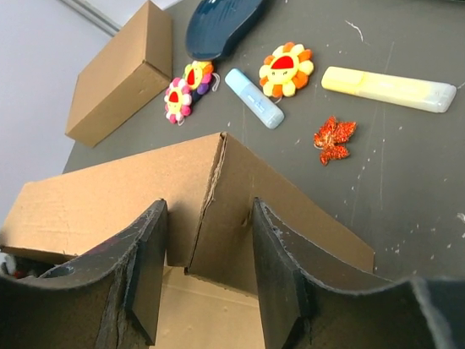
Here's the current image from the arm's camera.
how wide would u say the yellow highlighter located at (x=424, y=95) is 2cm
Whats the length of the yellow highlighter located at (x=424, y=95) 11cm
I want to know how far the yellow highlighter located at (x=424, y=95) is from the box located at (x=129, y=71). 45cm
